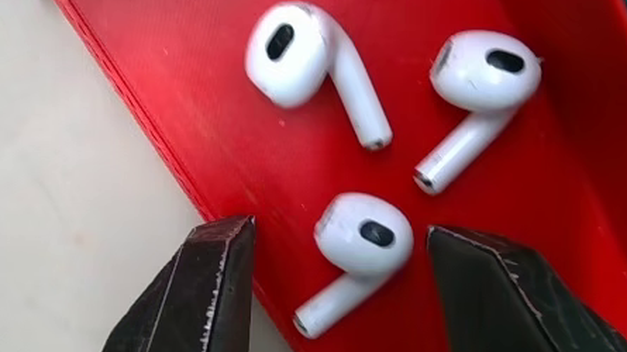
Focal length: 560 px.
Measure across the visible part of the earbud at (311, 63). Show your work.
Actual span ~ 2.5 cm
Opposite edges: (251, 34), (375, 94)
Apparent span = sqrt((375 - 251)**2 + (94 - 34)**2) = 138 px
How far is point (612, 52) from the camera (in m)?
0.082
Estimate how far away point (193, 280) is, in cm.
7.5
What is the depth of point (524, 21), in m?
0.100
